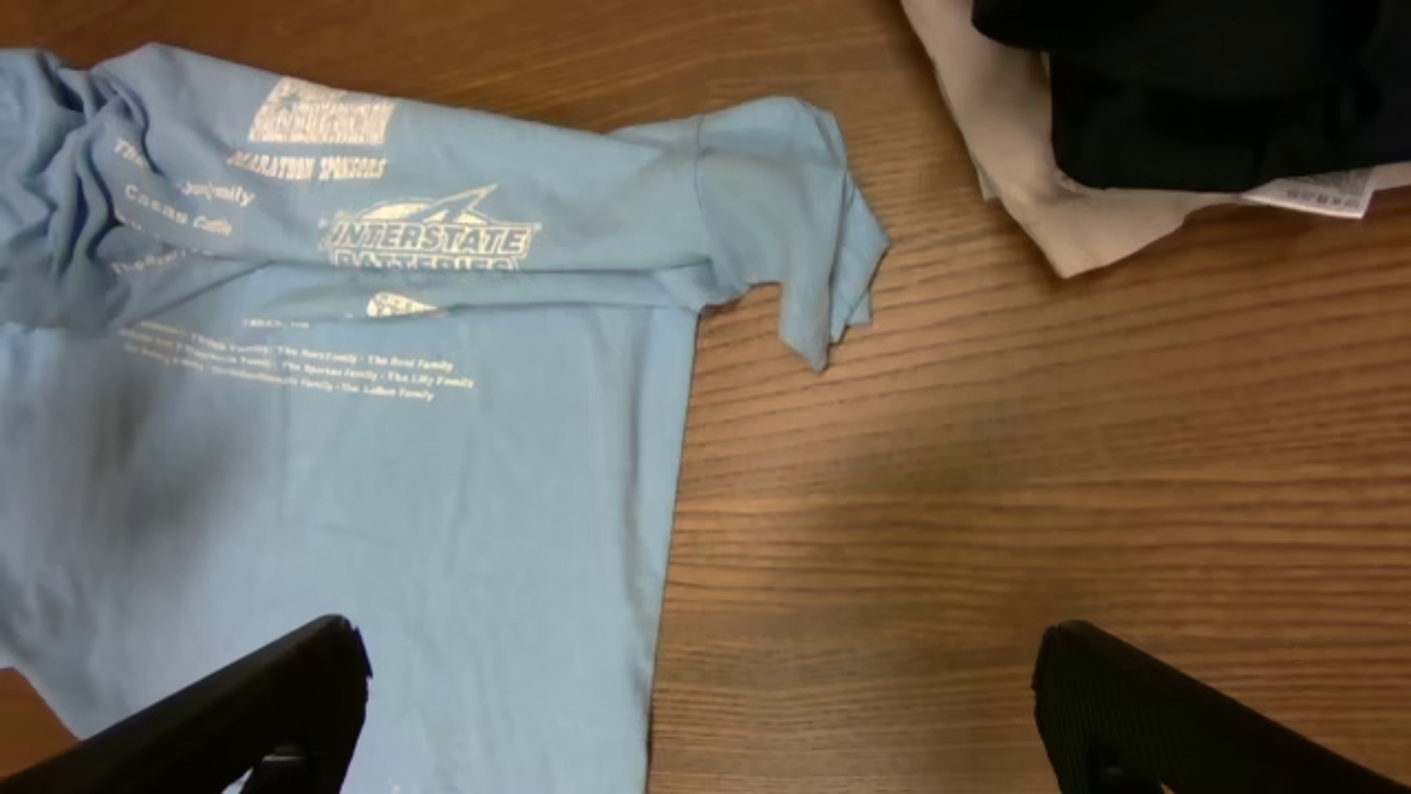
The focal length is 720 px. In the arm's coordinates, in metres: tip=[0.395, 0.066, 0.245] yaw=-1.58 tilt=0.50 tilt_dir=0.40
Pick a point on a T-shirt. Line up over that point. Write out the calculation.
T-shirt: pixel (356, 294)
Spot straight below the gripper: (815, 482)
Offset right in the picture ~ -0.258 m
Offset up in the picture ~ 0.100 m
Picture right, in the arm's axes = (cos(yaw), sin(yaw)) = (cos(-1.58), sin(-1.58)) = (-0.009, -1.000)
Picture up, in the arm's axes = (-sin(yaw), cos(yaw)) = (1.000, -0.009)
Move = offset right * picture right + offset up * picture up = -0.258 * (-0.009, -1.000) + 0.100 * (1.000, -0.009) = (0.102, 0.257) m
Target = tip + move = (0.395, 0.066) + (0.102, 0.257) = (0.497, 0.323) m
Length of the move = sqrt(0.102**2 + 0.257**2) = 0.277 m
Lined up already (within 0.02 m)? 0.277 >= 0.02, so no
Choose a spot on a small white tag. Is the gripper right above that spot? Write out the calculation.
Small white tag: pixel (1330, 195)
Spot straight below the gripper: (815, 482)
Offset right in the picture ~ 0.178 m
Offset up in the picture ~ 0.108 m
Picture right, in the arm's axes = (cos(yaw), sin(yaw)) = (cos(-1.58), sin(-1.58)) = (-0.009, -1.000)
Picture up, in the arm's axes = (-sin(yaw), cos(yaw)) = (1.000, -0.009)
Move = offset right * picture right + offset up * picture up = 0.178 * (-0.009, -1.000) + 0.108 * (1.000, -0.009) = (0.106, -0.179) m
Target = tip + move = (0.395, 0.066) + (0.106, -0.179) = (0.501, -0.113) m
Length of the move = sqrt(0.106**2 + (-0.179)**2) = 0.208 m
Lined up (within 0.02 m)? 0.208 >= 0.02, so no
